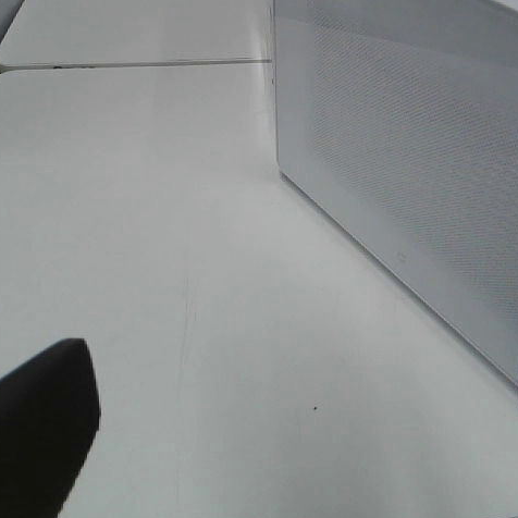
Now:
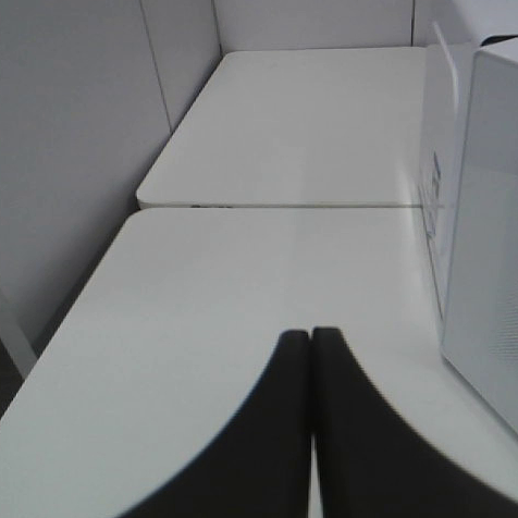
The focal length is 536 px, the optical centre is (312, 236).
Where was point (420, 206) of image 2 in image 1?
[269, 60]
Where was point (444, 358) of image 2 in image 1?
[281, 173]
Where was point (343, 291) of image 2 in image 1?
[202, 132]
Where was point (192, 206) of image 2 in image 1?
[53, 67]
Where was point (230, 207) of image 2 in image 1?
[92, 67]
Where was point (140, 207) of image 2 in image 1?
[0, 70]
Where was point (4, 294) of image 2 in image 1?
out of view
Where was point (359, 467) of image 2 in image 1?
on the gripper
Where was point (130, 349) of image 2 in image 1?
[12, 188]
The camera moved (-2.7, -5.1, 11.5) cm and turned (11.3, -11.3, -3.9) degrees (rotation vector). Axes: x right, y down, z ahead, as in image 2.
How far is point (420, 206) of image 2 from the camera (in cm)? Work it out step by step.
Same point in image 1: (269, 60)
Lens distortion: small
Without the rotation = (269, 60) rotated by (-11.3, 11.3, 3.9) degrees = (383, 172)
Disparity in x = 383 − 420 = -37 px
Pixels from centre = 383 − 312 = 71 px
Depth = (focal length × move right − pixels from centre × move ahead) ÷ disparity = (536 × (-2.7) − 71 × 11.5) ÷ (-37) = (-1447.2 − 816.5) ÷ (-37) = -2263.7 ÷ (-37) = 61.2 cm
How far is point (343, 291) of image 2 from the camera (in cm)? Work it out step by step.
Same point in image 1: (202, 132)
Lens distortion: small
Without the rotation = (202, 132) rotated by (-11.3, 11.3, 3.9) degrees = (314, 237)
Disparity in y = 237 − 291 = -54 px
Pixels from centre = 237 − 236 = 1 px
Depth = (focal length × move down − pixels from centre × move ahead) ÷ disparity = (536 × (-5.1) − 1 × 11.5) ÷ (-54) = (-2733.6 − 11.5) ÷ (-54) = -2745.1 ÷ (-54) = 50.8 cm
